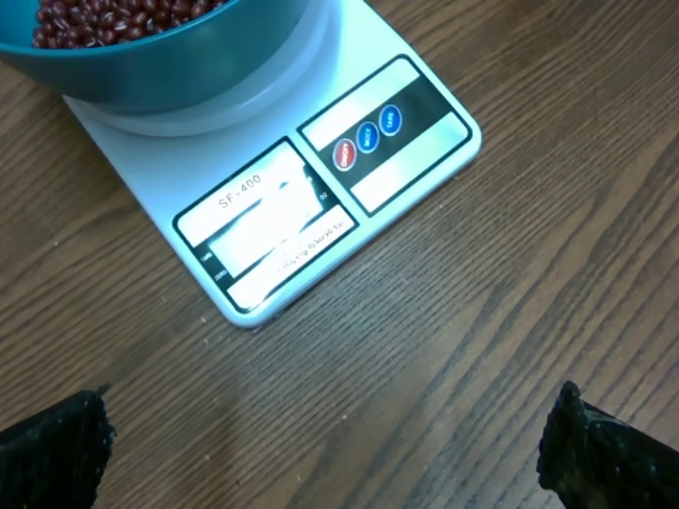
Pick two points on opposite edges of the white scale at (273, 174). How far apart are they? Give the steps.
Real size ≈ 15.0 cm
Edge pixels: (153, 220), (398, 37)
Apparent size = √((398 - 153)² + (220 - 37)²) = 306 px
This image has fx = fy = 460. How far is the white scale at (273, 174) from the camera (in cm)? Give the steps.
Distance = focal length · real size / apparent size = 460 · 15.0 / 306 = 22.5 cm
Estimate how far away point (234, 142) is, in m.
0.218
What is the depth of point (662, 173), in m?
0.231
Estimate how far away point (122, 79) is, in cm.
15.7
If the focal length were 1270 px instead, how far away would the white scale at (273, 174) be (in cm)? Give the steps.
Distance = focal length · real size / apparent size = 1270 · 15.0 / 306 = 62.3 cm
